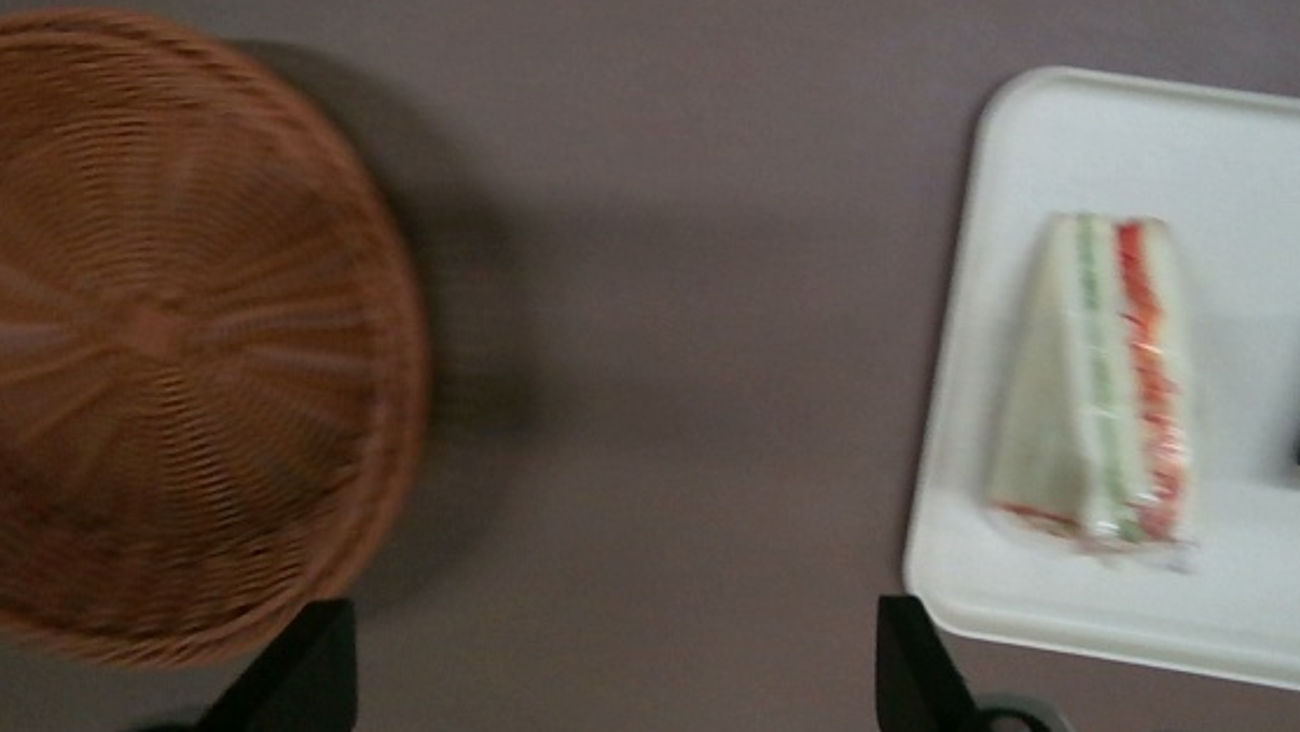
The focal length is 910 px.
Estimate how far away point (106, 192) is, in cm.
42.2
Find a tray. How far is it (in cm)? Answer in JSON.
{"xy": [1298, 604], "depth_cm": 42.1}
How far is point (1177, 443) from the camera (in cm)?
32.9
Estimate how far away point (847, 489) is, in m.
0.432
